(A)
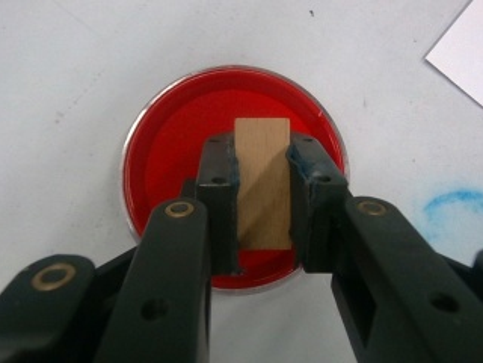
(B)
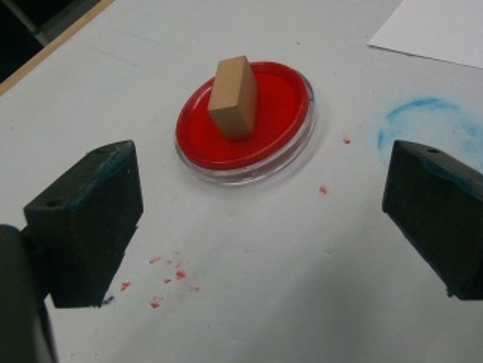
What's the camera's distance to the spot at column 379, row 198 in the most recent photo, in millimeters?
139 mm
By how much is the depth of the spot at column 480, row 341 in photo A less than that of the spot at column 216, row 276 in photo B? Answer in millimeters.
102 mm
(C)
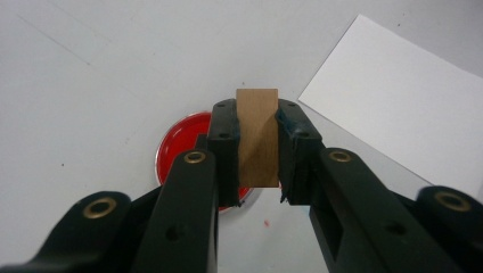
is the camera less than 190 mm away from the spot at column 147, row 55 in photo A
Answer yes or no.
yes
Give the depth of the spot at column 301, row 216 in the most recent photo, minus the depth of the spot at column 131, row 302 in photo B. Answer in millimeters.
29 mm
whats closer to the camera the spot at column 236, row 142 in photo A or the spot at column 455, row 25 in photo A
the spot at column 236, row 142 in photo A
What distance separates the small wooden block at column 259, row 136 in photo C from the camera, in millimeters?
99 mm
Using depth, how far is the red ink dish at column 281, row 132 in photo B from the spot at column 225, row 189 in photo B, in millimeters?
41 mm
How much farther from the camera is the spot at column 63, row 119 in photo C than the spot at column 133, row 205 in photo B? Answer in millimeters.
115 mm
